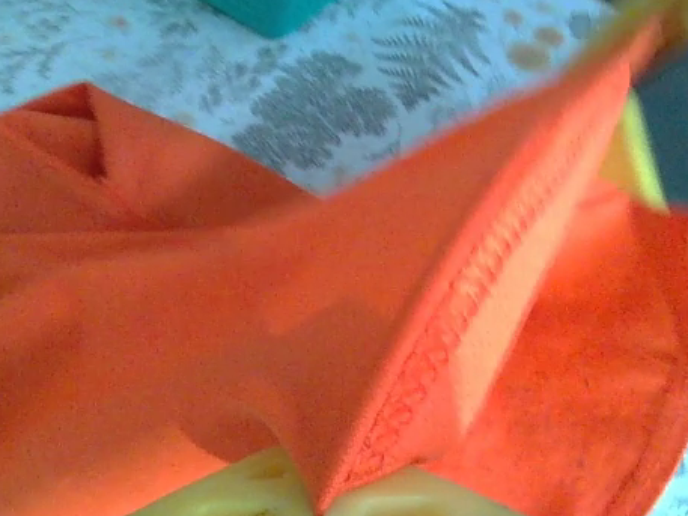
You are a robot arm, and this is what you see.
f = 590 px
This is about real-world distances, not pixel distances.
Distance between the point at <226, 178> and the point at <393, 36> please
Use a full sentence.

The point at <226, 178> and the point at <393, 36> are 0.242 m apart.

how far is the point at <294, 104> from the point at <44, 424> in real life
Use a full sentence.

The distance separating the point at <44, 424> and the point at <294, 104> is roughly 0.301 m.

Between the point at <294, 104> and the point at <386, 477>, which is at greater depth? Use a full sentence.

Of the point at <294, 104> and the point at <386, 477>, the camera is farther from the point at <294, 104>.

